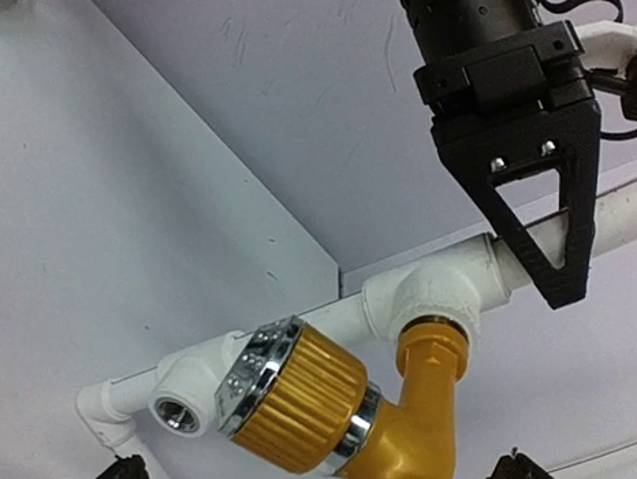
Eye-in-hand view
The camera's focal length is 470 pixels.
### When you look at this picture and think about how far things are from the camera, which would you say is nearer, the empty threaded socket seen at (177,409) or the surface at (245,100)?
The empty threaded socket seen at (177,409).

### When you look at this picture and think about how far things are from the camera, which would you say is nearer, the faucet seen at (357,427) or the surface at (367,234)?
The faucet seen at (357,427).

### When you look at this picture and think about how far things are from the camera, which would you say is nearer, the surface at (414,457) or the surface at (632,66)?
The surface at (414,457).

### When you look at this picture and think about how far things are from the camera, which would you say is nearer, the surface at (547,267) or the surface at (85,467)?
The surface at (547,267).

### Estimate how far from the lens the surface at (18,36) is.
0.39 meters.

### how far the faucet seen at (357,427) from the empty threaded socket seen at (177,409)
0.17 meters.

